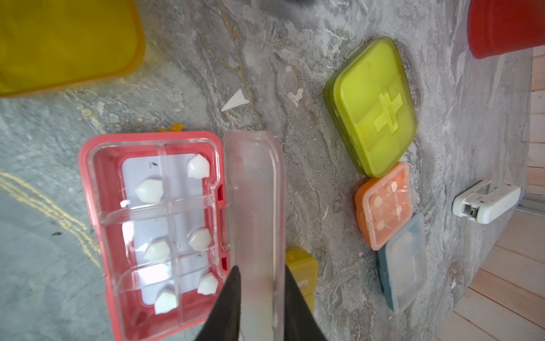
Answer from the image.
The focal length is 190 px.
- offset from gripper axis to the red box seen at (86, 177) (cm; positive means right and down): -8.0, -4.6
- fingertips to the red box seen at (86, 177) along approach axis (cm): 1.2
